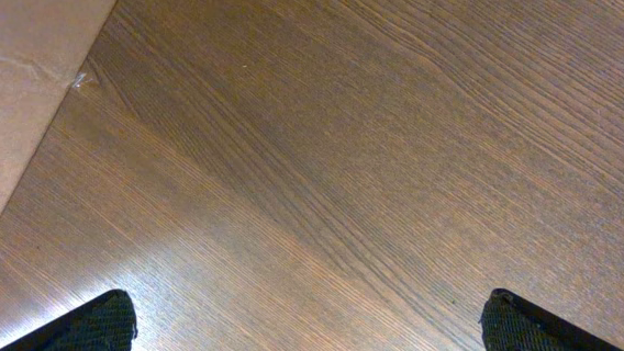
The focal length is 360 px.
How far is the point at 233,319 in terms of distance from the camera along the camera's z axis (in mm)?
315

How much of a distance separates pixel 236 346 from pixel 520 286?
24.2 centimetres

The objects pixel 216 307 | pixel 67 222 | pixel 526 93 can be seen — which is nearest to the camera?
pixel 526 93

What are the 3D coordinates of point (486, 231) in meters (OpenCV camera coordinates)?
(0.135, 0.044, 0.274)

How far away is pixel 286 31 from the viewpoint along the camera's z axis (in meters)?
0.289

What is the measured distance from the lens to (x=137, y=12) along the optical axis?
310mm

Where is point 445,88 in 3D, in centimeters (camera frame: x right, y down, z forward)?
(10.2, -6.7, 27.2)

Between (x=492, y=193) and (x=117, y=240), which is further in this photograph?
(x=117, y=240)

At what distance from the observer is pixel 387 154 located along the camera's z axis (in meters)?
0.282

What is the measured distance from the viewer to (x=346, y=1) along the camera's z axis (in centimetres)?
28.0

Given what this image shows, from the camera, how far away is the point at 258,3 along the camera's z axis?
29.2 centimetres

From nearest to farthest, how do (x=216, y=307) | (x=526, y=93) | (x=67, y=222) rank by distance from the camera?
1. (x=526, y=93)
2. (x=216, y=307)
3. (x=67, y=222)

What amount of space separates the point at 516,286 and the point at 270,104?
9.54 inches

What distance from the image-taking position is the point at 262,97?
297mm

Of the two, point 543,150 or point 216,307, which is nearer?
point 543,150

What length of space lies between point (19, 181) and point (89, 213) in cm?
8.2

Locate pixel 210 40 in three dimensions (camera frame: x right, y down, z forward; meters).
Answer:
(-0.086, -0.114, 0.301)

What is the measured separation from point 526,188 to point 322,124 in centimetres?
16.3

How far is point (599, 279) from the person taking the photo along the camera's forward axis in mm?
262

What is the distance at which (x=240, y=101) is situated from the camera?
0.300 metres

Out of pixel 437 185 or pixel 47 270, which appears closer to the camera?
pixel 437 185

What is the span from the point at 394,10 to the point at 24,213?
0.388 m

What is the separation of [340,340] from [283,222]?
4.39 inches
